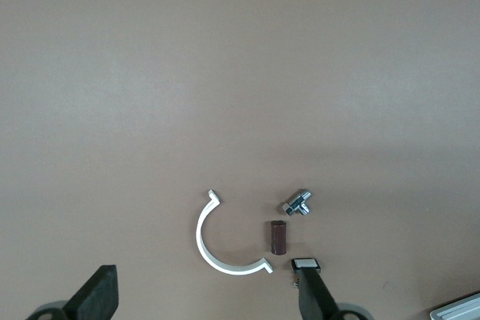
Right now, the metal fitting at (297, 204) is forty-five centimetres from the gripper tips.
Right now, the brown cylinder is forty-four centimetres from the gripper tips.
